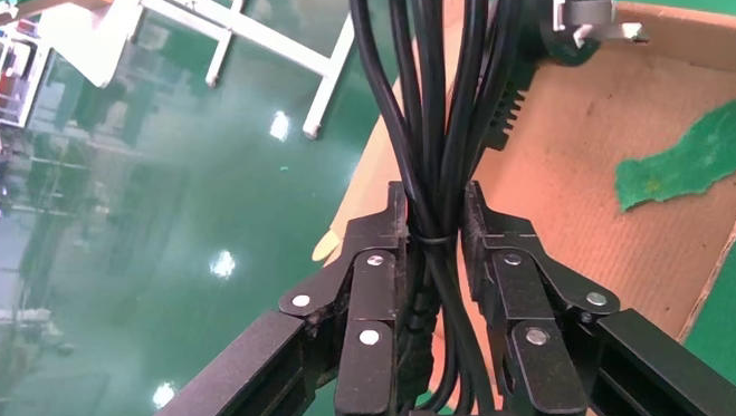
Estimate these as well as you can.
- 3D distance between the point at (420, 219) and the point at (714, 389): 8.1 centimeters
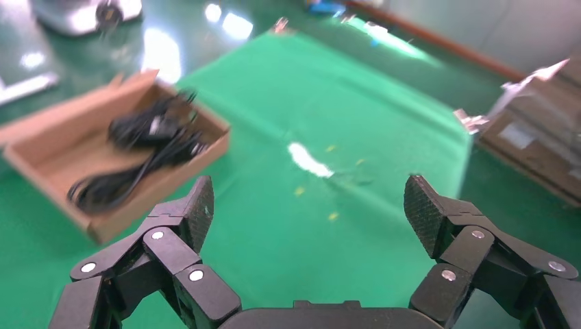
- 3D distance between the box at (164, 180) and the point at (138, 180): 3.8 centimeters
